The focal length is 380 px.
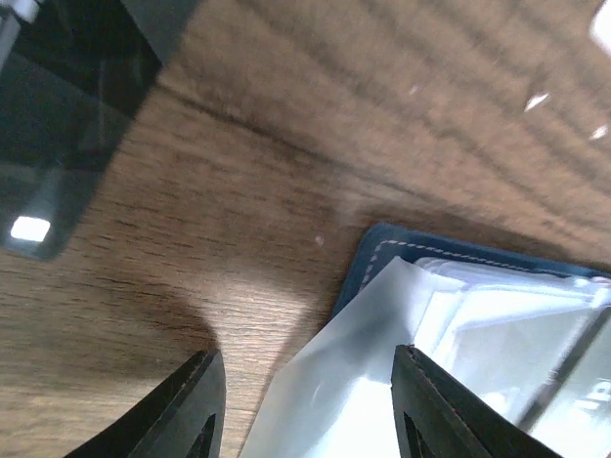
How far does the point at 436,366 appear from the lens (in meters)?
0.078

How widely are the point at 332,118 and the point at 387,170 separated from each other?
0.061 feet

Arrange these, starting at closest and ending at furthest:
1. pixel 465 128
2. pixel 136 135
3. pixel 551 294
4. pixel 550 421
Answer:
pixel 136 135
pixel 465 128
pixel 551 294
pixel 550 421

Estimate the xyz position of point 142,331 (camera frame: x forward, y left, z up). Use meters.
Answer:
(0.087, 0.037, -0.024)

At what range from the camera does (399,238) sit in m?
0.096

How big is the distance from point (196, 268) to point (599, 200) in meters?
0.118

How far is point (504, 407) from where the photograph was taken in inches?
5.39

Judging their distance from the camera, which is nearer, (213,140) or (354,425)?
(213,140)

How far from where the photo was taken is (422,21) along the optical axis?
0.076 m

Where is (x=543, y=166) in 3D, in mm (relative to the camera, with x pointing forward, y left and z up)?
(102, -64, 17)

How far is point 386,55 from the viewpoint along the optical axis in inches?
3.01

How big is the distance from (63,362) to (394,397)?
7.8 centimetres

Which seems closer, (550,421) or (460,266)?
(460,266)

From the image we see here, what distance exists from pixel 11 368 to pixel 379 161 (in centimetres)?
9.2

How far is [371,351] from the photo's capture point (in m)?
0.098

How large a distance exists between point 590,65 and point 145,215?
10.9 centimetres

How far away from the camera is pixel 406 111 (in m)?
0.083

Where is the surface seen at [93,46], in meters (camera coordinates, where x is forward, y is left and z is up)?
(0.062, 0.034, 0.030)

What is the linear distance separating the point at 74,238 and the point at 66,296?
0.53 inches

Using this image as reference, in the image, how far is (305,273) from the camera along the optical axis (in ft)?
0.308

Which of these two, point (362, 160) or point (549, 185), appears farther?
point (549, 185)

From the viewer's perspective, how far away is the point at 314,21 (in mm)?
70

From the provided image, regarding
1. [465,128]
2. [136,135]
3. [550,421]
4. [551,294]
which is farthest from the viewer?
[550,421]
